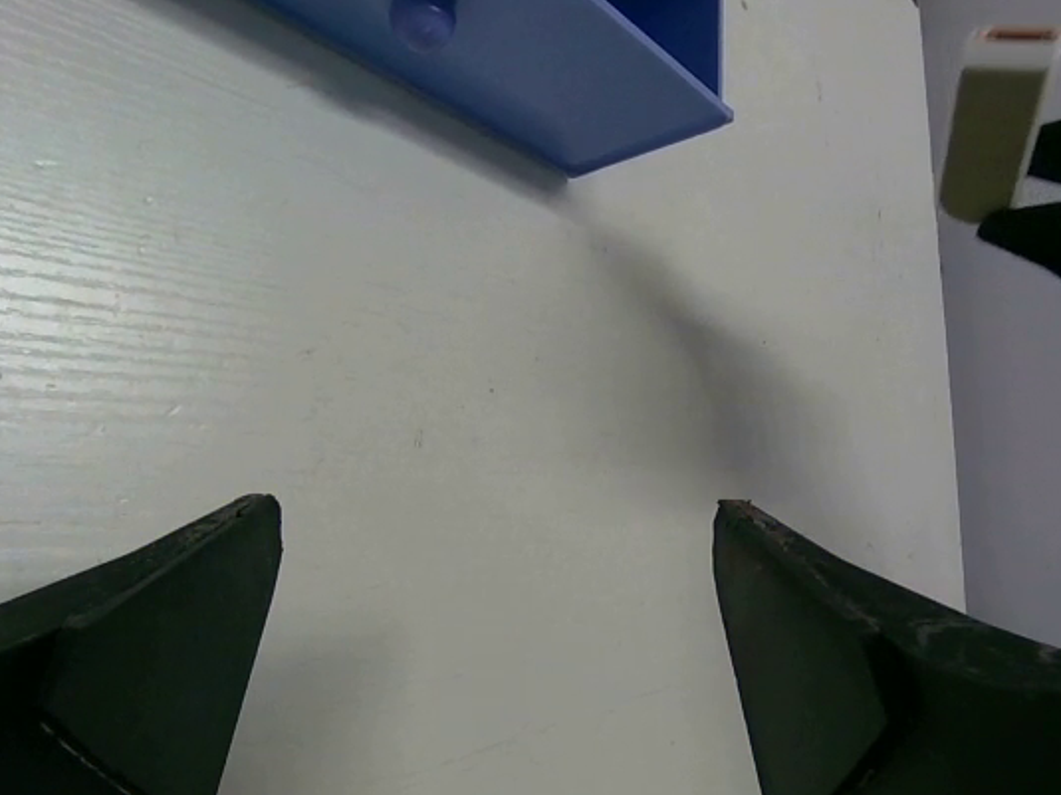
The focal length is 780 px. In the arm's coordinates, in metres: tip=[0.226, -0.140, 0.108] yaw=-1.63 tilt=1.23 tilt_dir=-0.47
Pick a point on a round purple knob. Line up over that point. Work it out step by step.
Round purple knob: at (423, 8)
Going straight down, the gripper lands at: (236, 525)
Gap right in the picture ≈ 0.020 m
Gap up in the picture ≈ 0.144 m
Picture right, in the arm's axes = (cos(yaw), sin(yaw)) = (cos(-1.63), sin(-1.63)) = (-0.059, -0.998)
Picture up, in the arm's axes = (-sin(yaw), cos(yaw)) = (0.998, -0.059)
Move = gap right * picture right + gap up * picture up = 0.020 * (-0.059, -0.998) + 0.144 * (0.998, -0.059) = (0.143, -0.028) m
Target = tip + move = (0.226, -0.140) + (0.143, -0.028) = (0.369, -0.168) m
Distance to move = sqrt(0.143^2 + (-0.028)^2) = 0.146 m
Already lined up (within 0.02 m)? 0.146 >= 0.02, so no
